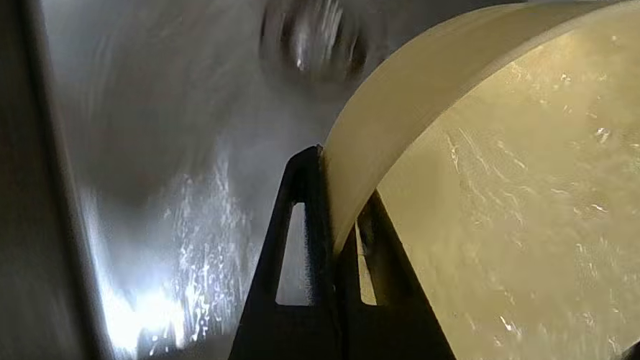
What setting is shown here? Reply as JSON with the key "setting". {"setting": "metal sink"}
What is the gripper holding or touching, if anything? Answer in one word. Bowl
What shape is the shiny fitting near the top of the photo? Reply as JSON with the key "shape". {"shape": "round"}
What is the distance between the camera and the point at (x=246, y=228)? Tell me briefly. 39.4cm, roughly.
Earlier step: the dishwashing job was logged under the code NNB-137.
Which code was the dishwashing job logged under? The dishwashing job was logged under the code NNB-137.
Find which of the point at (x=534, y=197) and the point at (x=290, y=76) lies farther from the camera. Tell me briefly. Looks like the point at (x=290, y=76).
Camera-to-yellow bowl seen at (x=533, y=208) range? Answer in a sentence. The depth is 17.3cm.
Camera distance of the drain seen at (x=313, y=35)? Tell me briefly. About 41.8cm from the camera.
